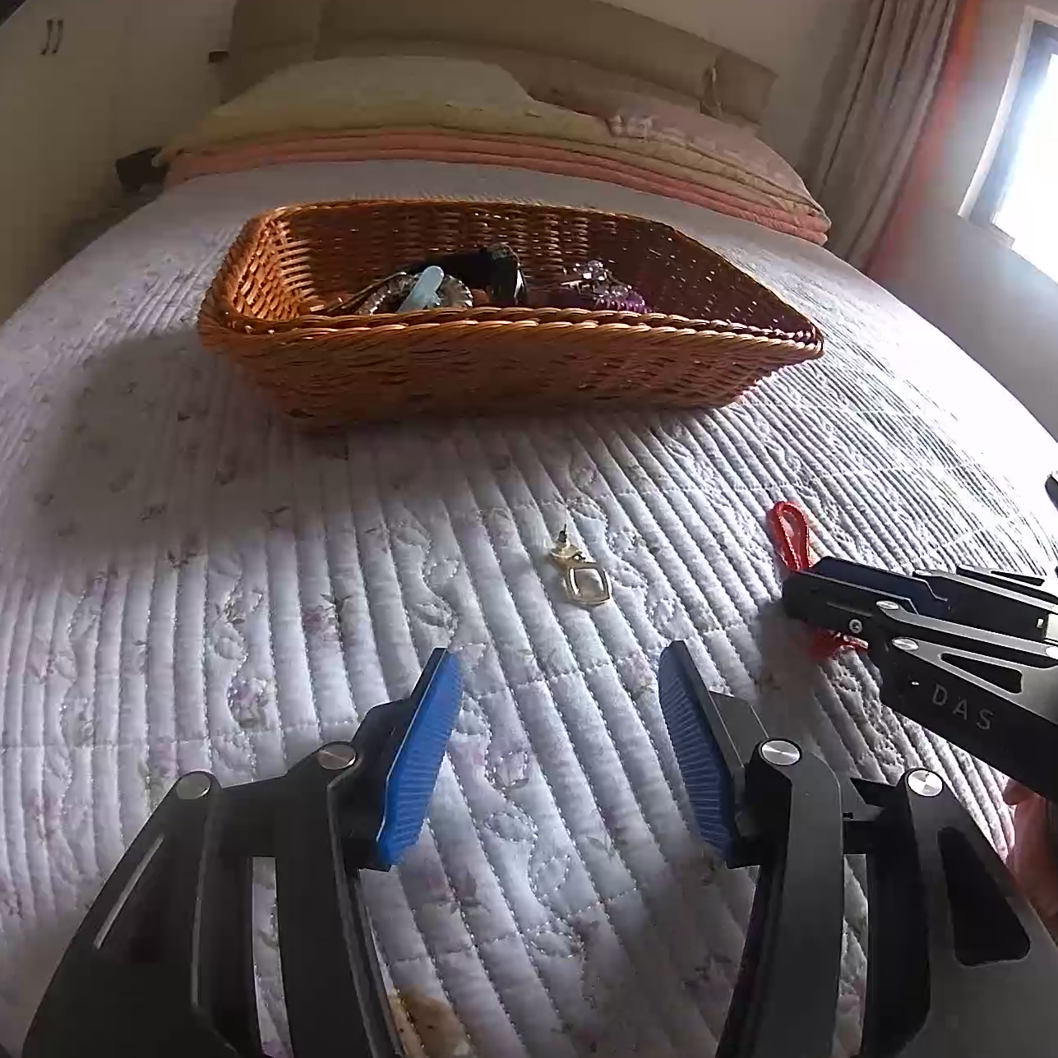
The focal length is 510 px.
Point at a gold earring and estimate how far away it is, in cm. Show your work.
Pixel: (583, 574)
Edge pixels: (553, 546), (603, 604)
Size in the image = √((603 − 553)² + (604 − 546)²) = 77 px
Physical size ≈ 2.6 cm
Distance = focal length × physical size ÷ size in the image = 510 × 2.6 ÷ 77 = 17.2 cm
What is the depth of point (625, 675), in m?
0.149
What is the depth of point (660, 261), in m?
0.321
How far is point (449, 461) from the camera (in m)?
0.194
